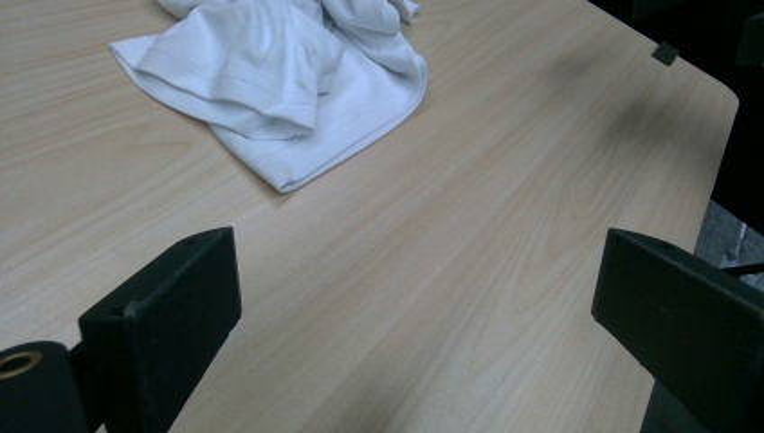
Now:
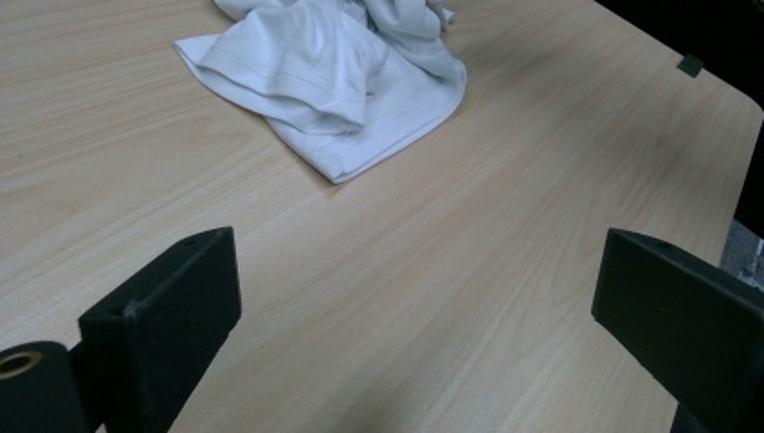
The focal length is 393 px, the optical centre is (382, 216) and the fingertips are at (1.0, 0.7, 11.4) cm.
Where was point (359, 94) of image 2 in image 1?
[309, 96]
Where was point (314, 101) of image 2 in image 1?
[259, 105]
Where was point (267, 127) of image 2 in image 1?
[210, 134]
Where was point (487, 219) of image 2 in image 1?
[447, 224]
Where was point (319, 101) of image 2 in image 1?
[265, 105]
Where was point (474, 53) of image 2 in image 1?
[441, 46]
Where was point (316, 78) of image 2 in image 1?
[261, 80]
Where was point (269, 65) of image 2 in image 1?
[212, 67]
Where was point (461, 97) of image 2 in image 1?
[423, 94]
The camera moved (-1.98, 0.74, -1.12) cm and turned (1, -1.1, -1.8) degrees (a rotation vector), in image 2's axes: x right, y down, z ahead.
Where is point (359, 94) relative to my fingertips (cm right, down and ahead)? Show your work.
In image 1: (309, 96)
Lens distortion: small
Corrected for the turn = (309, 96) rotated by (-1, 1.1, 1.8) degrees = (321, 102)
Disparity in x = 321 - 359 = -38 px
Pixels from centre = 321 - 382 = -61 px
Depth = (focal length * move right - pixels from centre * move ahead) / disparity = (393 * (-1.98) - (-61) * (-1.12)) / (-38) = (-778.14 - 68.32) / (-38) = -846.46 / (-38) = 22.3 cm
Right of the camera = (x - centre x) * depth / focal length = (359 - 382) * 22.3 / 393 = -1.3 cm
Down from the camera = (y - centre y) * depth / focal length = (94 - 216) * 22.3 / 393 = -6.9 cm
Offset = (right, down, depth) - fingertips = (-1.3, -6.9, 22.3) - (1.0, 0.7, 11.4) = (-2.3, -7.6, 10.9) cm
Is that point where the fingertips would close? no
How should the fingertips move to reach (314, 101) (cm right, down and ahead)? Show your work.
In image 1: (259, 105)
Lens distortion: small
Corrected for the turn = (259, 105) rotated by (-1, 1.1, 1.8) degrees = (271, 109)
Disparity in x = 271 - 314 = -43 px
Pixels from centre = 271 - 382 = -111 px
Depth = (focal length * move right - pixels from centre * move ahead) / disparity = (393 * (-1.98) - (-111) * (-1.12)) / (-43) = (-778.14 - 124.32) / (-43) = -902.46 / (-43) = 21.0 cm
Right of the camera = (x - centre x) * depth / focal length = (314 - 382) * 21.0 / 393 = -3.6 cm
Down from the camera = (y - centre y) * depth / focal length = (101 - 216) * 21.0 / 393 = -6.1 cm
Offset = (right, down, depth) - fingertips = (-3.6, -6.1, 21.0) - (1.0, 0.7, 11.4) = (-4.6, -6.8, 9.6) cm
Is that point where the fingertips would close? no
